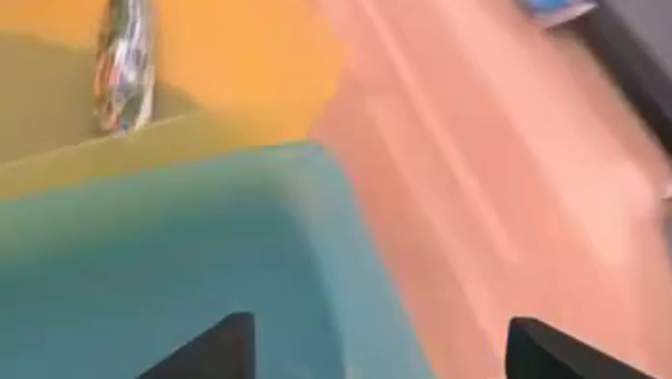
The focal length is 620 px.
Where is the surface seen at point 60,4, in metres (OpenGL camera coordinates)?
(-0.169, 0.112, -0.381)

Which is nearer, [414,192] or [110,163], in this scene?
[110,163]

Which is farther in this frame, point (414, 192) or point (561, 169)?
point (561, 169)

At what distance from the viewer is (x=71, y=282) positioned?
286mm

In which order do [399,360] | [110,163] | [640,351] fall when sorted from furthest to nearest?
[640,351] → [399,360] → [110,163]

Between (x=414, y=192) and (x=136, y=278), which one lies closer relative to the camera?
(x=136, y=278)

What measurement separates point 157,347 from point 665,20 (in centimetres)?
218.6

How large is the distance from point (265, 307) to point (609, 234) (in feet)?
0.72

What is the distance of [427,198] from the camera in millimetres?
364

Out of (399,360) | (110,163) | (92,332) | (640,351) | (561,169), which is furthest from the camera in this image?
(561,169)

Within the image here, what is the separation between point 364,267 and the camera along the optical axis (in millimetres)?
264

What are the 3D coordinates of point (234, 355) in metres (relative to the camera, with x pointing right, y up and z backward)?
(-0.014, -0.023, -0.085)

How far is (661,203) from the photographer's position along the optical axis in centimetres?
40.2

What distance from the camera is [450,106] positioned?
0.41m

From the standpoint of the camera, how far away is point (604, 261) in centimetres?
36.8

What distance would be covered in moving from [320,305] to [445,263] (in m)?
0.08

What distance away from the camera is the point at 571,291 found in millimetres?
351

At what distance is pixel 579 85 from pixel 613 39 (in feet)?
0.15

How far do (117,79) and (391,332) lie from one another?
193 mm

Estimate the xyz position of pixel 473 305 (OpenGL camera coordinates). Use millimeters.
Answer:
(75, -63, -332)

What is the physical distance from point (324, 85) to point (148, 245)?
0.12 metres

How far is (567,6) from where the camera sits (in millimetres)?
459

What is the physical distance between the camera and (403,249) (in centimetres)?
34.1
